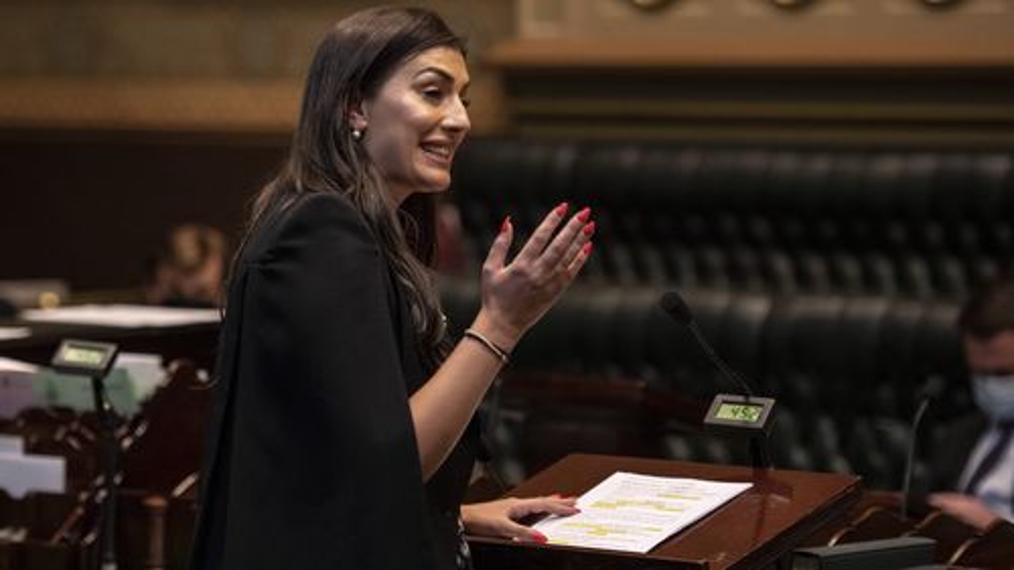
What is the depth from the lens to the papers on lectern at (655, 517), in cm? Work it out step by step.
Edge pixels: (533, 527), (752, 483)
Physical size parallel to the image plane ~ 30.6 cm
Size in pixels = sqrt((752 - 533)**2 + (527 - 483)**2) = 223 px
Focal length ~ 4110 px
Depth = focal length * physical size / size in pixels = 4110 * 30.6 / 223 = 564.0 cm
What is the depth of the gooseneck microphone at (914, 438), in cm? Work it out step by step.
Edge pixels: (939, 376), (901, 512)
Physical size parallel to the image plane ~ 27.5 cm
Size in pixels = sqrt((939 - 901)**2 + (512 - 376)**2) = 141 px
Depth = focal length * physical size / size in pixels = 4110 * 27.5 / 141 = 801.6 cm
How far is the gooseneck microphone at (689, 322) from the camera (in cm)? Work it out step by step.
Edge pixels: (663, 294), (756, 395)
Physical size parallel to the image plane ~ 20.5 cm
Size in pixels = sqrt((756 - 663)**2 + (395 - 294)**2) = 137 px
Depth = focal length * physical size / size in pixels = 4110 * 20.5 / 137 = 615.0 cm
